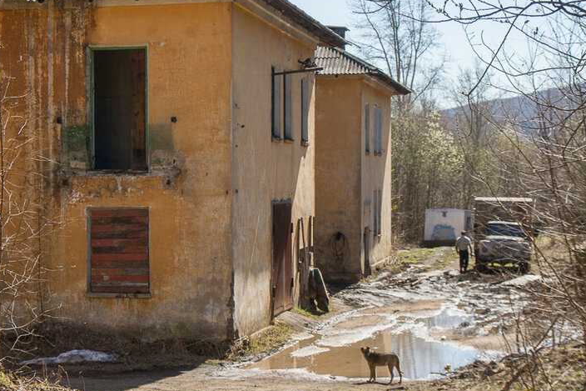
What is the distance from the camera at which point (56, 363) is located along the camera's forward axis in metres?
14.6

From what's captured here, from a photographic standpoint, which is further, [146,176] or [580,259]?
[146,176]

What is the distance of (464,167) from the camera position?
144ft

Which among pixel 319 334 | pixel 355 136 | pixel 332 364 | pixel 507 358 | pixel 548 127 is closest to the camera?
pixel 548 127

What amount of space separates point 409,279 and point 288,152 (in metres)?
9.84

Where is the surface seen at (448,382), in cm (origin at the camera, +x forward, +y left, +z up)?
(1259, -200, -241)

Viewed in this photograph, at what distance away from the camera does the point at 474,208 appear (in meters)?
30.3

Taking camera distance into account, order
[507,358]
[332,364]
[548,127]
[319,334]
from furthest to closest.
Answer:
[319,334] > [332,364] > [507,358] > [548,127]

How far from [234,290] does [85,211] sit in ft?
9.27

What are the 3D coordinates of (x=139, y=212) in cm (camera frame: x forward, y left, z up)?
(1581, 255, -28)

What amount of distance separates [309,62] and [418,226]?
84.9 feet

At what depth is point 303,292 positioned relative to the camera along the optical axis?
2122 cm

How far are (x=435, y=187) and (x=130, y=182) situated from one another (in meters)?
33.2

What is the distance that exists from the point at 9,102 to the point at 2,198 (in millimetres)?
8217

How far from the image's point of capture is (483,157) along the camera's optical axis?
39.5 metres

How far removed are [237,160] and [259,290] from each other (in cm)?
271

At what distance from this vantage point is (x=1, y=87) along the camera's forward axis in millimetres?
16050

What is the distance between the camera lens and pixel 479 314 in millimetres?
21170

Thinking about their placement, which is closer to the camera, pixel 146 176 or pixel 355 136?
pixel 146 176

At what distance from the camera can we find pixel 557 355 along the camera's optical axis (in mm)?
11320

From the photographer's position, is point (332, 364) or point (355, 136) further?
point (355, 136)

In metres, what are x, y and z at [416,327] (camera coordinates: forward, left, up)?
(19.73, -2.50, -2.67)

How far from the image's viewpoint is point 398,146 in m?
46.2
